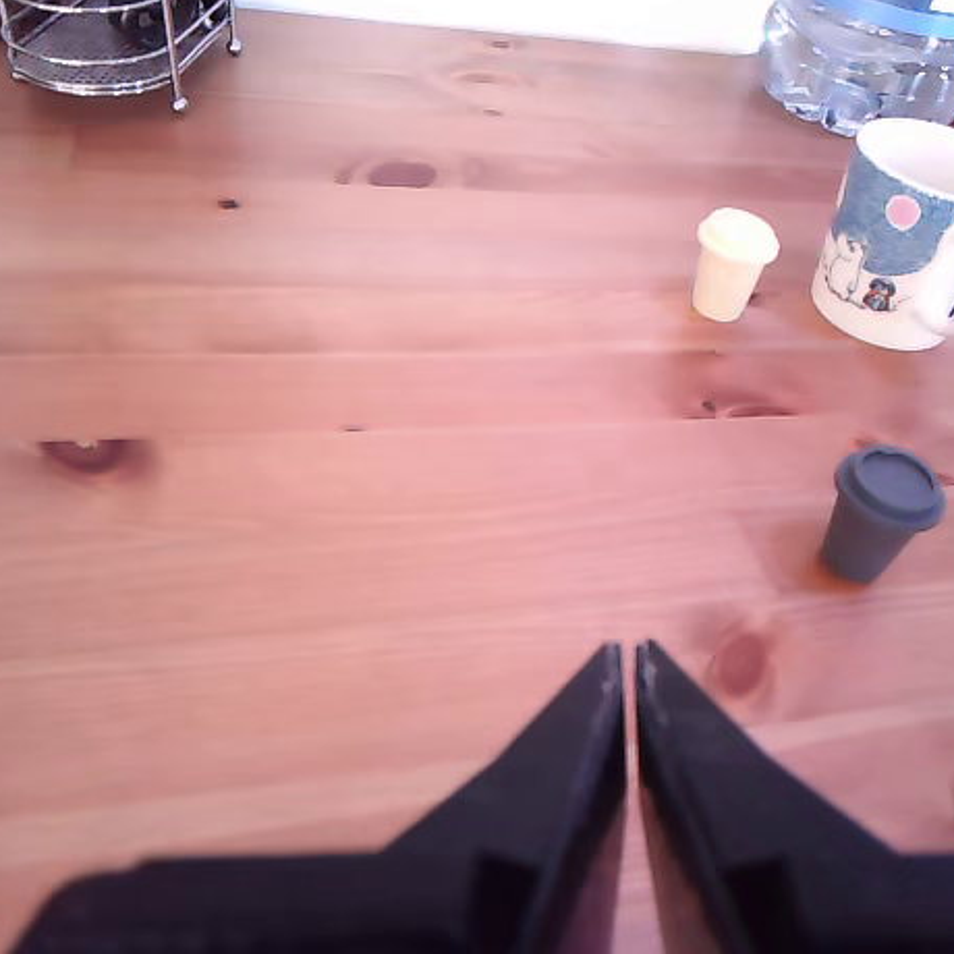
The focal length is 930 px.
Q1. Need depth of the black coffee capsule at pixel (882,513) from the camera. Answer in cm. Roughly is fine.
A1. About 29 cm.

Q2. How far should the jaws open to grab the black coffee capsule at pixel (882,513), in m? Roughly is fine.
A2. About 0.03 m.

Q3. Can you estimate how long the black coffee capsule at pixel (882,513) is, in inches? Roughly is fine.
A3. About 2 in.

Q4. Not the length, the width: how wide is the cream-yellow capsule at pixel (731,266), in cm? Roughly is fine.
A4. About 3 cm.

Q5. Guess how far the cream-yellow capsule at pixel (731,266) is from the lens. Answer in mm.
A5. About 409 mm.

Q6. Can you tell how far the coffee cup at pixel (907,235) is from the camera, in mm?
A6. About 408 mm.

